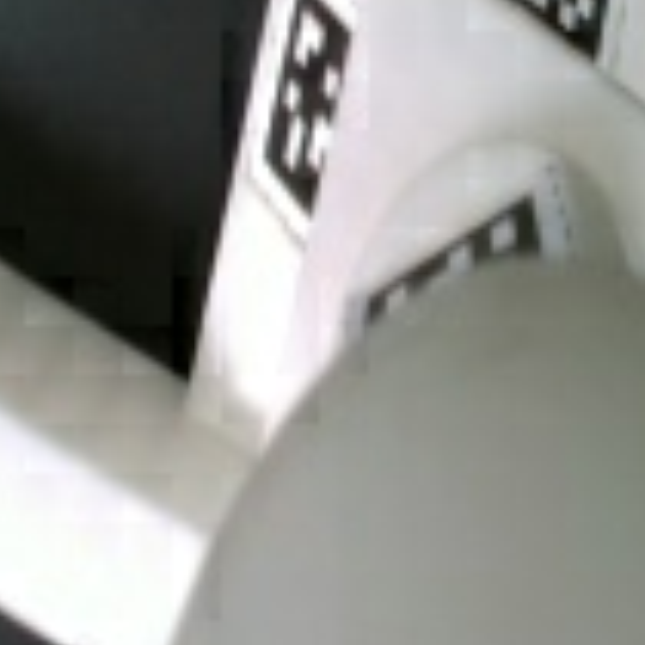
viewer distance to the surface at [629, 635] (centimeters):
6
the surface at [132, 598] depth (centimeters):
17
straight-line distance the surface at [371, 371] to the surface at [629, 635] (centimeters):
2
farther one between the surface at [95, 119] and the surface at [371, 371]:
surface at [95, 119]
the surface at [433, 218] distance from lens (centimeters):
11
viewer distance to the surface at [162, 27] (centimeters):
19
